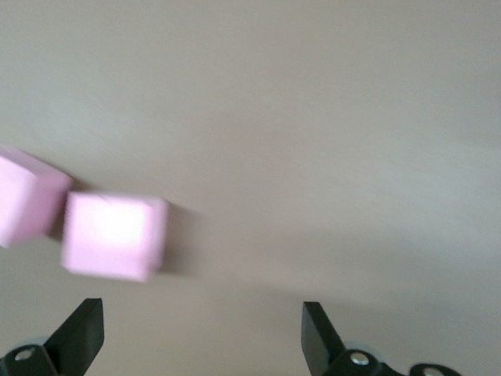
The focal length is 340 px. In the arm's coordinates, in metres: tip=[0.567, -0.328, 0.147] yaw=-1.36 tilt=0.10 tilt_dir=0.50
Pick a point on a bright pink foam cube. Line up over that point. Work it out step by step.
Bright pink foam cube: at (113, 239)
Going straight down, the gripper lands at: (218, 257)
Error right in the image ≈ -0.077 m
Error up in the image ≈ 0.027 m
Image right, in the arm's axes = (cos(yaw), sin(yaw)) = (cos(-1.36), sin(-1.36)) = (0.209, -0.978)
Image up, in the arm's axes = (-sin(yaw), cos(yaw)) = (0.978, 0.209)
Move = error right * image right + error up * image up = -0.077 * (0.209, -0.978) + 0.027 * (0.978, 0.209) = (0.010, 0.081) m
Goal = tip + move = (0.567, -0.328) + (0.010, 0.081) = (0.577, -0.247) m
Length of the move = sqrt(0.010^2 + 0.081^2) = 0.082 m
Lined up to begin with (within 0.02 m)? 0.082 >= 0.02, so no
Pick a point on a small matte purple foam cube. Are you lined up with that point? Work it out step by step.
Small matte purple foam cube: at (3, 194)
Going straight down, the gripper lands at: (218, 257)
Error right in the image ≈ -0.164 m
Error up in the image ≈ 0.063 m
Image right, in the arm's axes = (cos(yaw), sin(yaw)) = (cos(-1.36), sin(-1.36)) = (0.209, -0.978)
Image up, in the arm's axes = (-sin(yaw), cos(yaw)) = (0.978, 0.209)
Move = error right * image right + error up * image up = -0.164 * (0.209, -0.978) + 0.063 * (0.978, 0.209) = (0.027, 0.174) m
Goal = tip + move = (0.567, -0.328) + (0.027, 0.174) = (0.594, -0.154) m
Length of the move = sqrt(0.027^2 + 0.174^2) = 0.176 m
Lined up (within 0.02 m)? 0.176 >= 0.02, so no
